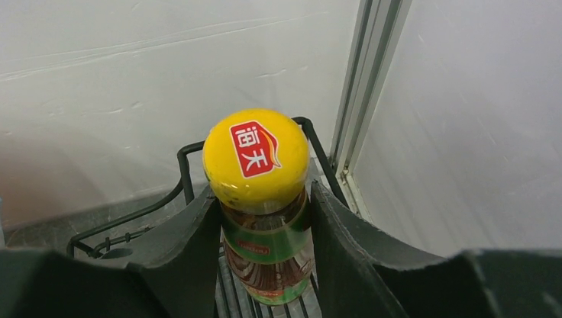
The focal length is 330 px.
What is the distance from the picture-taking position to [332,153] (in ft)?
1.557

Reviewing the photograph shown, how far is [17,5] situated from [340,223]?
0.257m

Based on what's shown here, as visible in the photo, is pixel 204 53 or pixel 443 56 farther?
pixel 204 53

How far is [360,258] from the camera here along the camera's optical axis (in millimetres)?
69

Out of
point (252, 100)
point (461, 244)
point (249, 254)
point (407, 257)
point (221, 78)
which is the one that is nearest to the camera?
point (407, 257)

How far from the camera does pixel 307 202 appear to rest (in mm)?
129

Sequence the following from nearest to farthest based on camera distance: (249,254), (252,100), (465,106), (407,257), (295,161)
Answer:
(407,257) → (295,161) → (249,254) → (465,106) → (252,100)

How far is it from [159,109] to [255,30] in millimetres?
127

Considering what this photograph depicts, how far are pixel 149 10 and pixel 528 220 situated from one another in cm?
28.9

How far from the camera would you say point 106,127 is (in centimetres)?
33.0

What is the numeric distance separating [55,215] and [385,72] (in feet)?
1.512

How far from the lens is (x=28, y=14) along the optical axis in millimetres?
218

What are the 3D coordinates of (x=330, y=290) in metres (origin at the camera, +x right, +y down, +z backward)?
(0.012, 0.034, -0.085)

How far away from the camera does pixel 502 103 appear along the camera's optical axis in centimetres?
19.7

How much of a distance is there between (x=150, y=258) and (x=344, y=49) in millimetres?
299

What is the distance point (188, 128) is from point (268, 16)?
0.157 m

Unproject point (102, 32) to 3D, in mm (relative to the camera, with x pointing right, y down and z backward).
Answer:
(-136, -97, -244)

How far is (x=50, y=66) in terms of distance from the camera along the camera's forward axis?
256mm

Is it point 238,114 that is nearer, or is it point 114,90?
point 238,114

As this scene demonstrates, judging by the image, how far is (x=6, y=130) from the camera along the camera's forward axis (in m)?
0.299

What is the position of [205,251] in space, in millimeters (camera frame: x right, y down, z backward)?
(-21, 25, -90)

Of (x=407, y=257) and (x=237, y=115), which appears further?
(x=237, y=115)

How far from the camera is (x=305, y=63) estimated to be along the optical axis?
1.071ft
